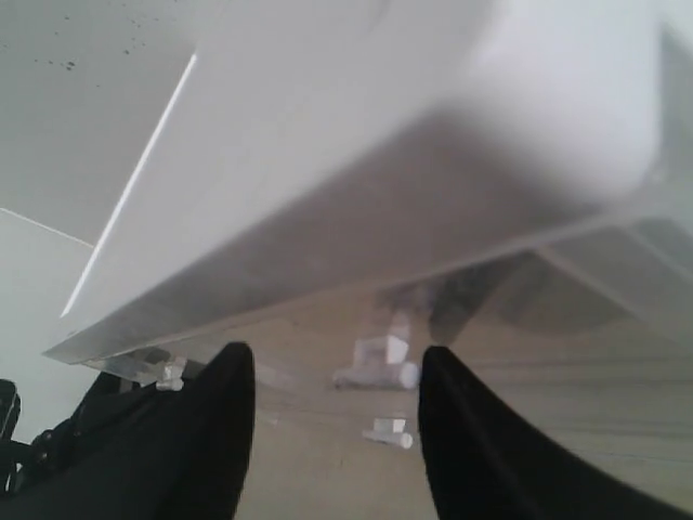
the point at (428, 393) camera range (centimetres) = 10.8
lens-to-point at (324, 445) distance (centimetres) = 45.0
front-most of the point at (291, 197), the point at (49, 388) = point at (291, 197)
